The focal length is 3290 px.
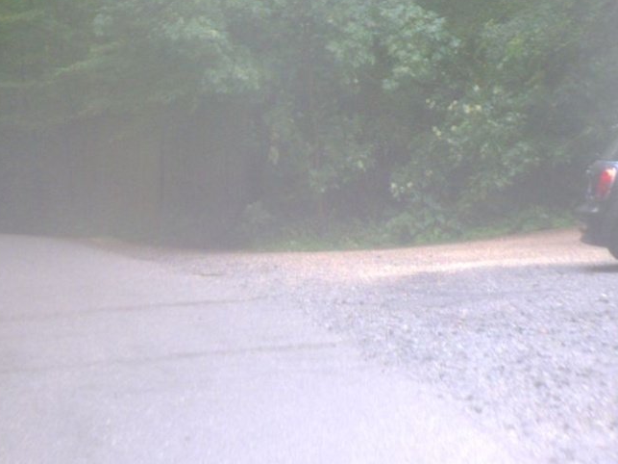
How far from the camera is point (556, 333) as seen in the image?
23009 mm

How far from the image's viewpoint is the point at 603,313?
24991mm

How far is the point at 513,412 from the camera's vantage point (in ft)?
55.0

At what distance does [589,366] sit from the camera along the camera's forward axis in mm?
19898

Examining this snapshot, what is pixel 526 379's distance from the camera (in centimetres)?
1901

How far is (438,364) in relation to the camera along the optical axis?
2062 centimetres

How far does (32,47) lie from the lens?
186 ft

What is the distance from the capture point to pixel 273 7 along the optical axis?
41.9 m
